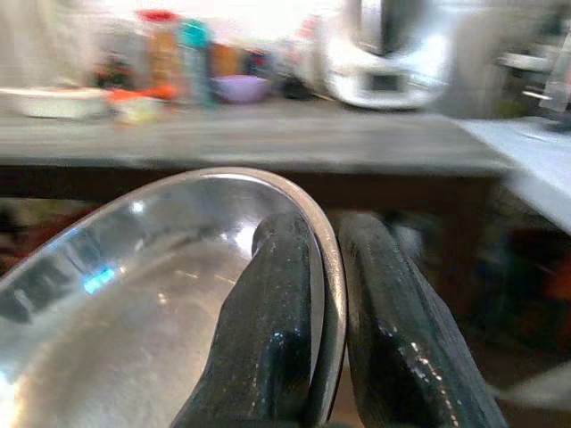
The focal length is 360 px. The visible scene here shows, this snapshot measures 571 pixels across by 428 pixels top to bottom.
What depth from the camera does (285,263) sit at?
7.3 centimetres

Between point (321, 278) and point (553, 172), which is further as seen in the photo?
point (553, 172)

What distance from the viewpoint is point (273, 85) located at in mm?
1109

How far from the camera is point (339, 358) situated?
70 mm

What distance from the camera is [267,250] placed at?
7.8cm

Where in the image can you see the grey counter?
(268, 135)

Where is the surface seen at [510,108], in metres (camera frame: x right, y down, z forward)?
(0.582, -0.258, 0.939)

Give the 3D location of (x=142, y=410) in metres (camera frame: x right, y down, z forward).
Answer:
(-0.050, 0.071, 0.127)

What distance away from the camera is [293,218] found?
0.097 meters

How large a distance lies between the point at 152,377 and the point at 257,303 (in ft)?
0.321

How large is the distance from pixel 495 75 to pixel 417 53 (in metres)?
0.261

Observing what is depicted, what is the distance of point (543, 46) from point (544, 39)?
24 mm

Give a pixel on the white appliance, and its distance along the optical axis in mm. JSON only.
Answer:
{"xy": [380, 53], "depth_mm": 885}

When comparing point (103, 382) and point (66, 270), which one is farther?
point (66, 270)

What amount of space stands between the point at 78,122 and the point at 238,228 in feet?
2.817

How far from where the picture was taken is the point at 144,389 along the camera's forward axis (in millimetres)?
134

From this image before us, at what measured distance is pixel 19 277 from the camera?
0.172 metres

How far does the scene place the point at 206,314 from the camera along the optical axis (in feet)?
0.488

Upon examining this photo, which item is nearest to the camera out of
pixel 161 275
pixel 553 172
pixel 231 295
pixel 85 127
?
pixel 231 295
